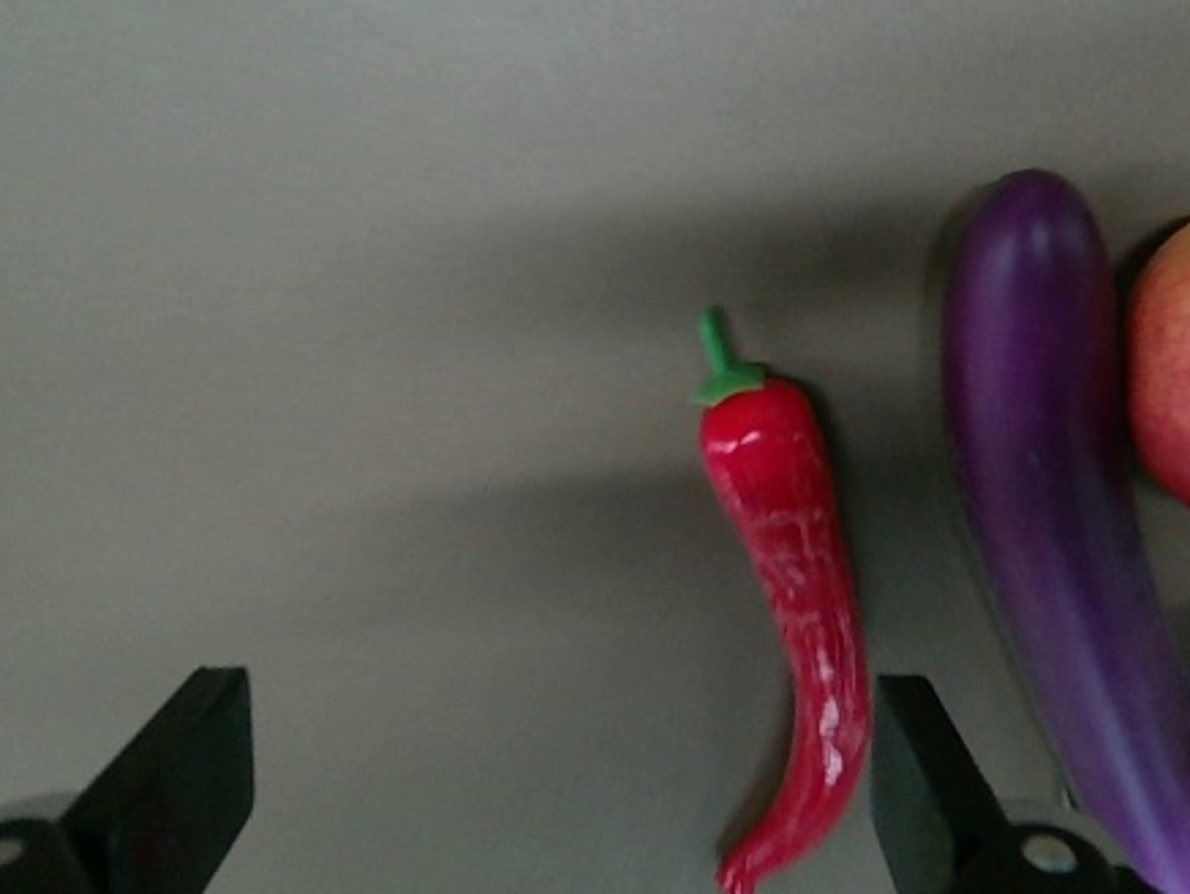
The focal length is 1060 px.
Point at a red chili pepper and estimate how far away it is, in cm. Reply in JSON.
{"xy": [766, 459], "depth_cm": 25.7}
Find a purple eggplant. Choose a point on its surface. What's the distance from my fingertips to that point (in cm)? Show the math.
Where the fingertips would meet: pixel (565, 694), depth ≈ 16.4 cm
Purple eggplant: pixel (1033, 352), depth ≈ 23.7 cm
Forward = object depth - fingertip depth = 23.7 - 16.4 = 7.3 cm
Right of the fingertips ≈ 10.1 cm
Down from the fingertips ≈ -4.9 cm
Straight-line distance = √(forward² + right² + down²) = √(7.3² + 10.1² + (-4.9)²) = 13.4 cm
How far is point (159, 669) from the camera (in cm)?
30.0
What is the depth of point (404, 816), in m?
0.308
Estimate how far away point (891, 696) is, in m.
0.140
